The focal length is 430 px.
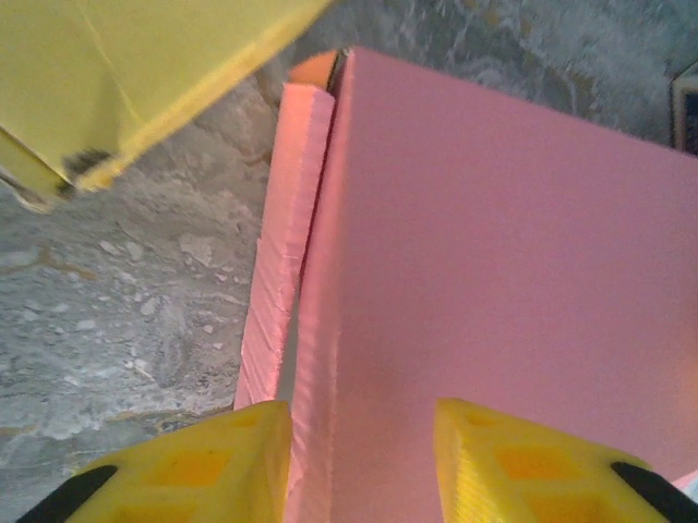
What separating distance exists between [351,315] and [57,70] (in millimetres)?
72

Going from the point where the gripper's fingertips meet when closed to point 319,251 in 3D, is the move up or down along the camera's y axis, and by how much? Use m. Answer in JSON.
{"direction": "up", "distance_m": 0.038}

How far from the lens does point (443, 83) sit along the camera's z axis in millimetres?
106

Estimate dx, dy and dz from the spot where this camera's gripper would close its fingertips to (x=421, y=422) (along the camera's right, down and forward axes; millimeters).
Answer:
(17, 8, 22)

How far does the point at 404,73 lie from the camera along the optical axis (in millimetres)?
101

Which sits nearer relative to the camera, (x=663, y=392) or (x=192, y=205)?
(x=192, y=205)

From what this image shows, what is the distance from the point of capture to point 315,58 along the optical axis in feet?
0.34

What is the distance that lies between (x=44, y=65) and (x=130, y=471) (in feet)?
0.20

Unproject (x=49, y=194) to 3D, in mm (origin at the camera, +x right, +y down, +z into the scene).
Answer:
(-50, -11, 70)

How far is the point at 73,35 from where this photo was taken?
63mm

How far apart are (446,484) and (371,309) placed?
0.134ft

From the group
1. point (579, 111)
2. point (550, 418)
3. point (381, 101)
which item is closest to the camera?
point (381, 101)

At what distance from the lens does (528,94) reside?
14.9cm

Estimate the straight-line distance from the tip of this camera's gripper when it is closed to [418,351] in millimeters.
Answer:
27

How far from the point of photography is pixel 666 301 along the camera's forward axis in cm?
16.5

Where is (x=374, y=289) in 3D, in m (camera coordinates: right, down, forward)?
(0.005, 0.007, 0.104)

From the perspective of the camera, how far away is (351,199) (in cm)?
9.9

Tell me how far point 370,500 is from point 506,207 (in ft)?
0.28

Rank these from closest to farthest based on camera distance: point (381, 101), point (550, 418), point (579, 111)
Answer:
1. point (381, 101)
2. point (550, 418)
3. point (579, 111)

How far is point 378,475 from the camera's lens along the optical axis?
11.0 cm

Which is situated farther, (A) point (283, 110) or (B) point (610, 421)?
(B) point (610, 421)

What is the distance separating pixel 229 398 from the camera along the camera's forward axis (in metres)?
0.14

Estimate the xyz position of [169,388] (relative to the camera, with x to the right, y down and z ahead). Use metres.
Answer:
(-0.057, 0.039, 0.130)

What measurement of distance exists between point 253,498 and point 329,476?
43mm

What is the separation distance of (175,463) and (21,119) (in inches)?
2.31

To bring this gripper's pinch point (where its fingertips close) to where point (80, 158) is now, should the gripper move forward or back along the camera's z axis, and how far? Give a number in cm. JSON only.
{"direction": "back", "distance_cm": 2.4}
